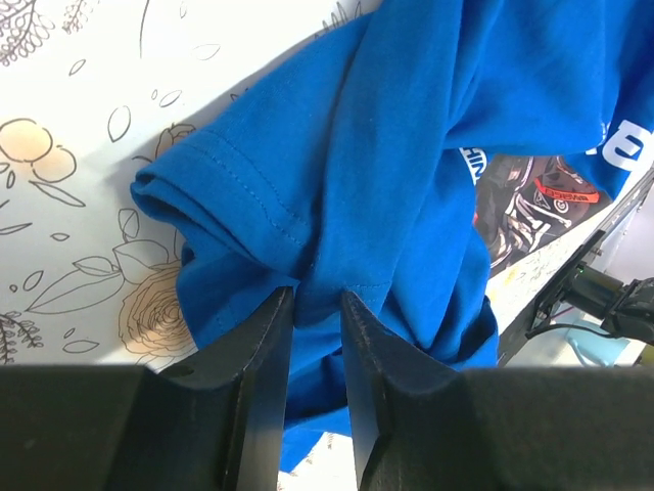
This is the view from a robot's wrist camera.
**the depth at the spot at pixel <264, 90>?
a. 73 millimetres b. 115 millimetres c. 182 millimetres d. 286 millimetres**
b

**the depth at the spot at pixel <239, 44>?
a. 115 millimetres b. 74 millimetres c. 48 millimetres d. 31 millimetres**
a

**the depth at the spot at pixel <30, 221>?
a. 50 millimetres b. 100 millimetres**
b

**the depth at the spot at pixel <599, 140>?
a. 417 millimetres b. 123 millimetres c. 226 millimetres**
c

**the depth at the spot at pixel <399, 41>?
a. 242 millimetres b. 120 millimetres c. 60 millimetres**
b

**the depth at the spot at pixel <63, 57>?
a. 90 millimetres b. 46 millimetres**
a

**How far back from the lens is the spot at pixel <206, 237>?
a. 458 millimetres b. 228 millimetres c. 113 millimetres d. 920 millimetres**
c

